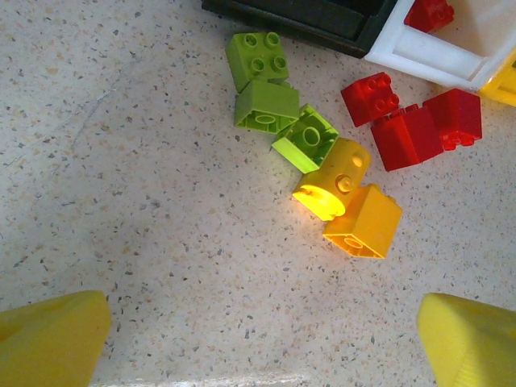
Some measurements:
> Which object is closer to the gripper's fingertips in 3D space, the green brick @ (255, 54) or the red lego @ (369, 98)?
The green brick
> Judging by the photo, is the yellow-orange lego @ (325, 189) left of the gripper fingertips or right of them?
Right
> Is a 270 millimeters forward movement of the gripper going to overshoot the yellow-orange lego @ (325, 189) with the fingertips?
Yes
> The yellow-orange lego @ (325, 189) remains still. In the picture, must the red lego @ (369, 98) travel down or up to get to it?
Down
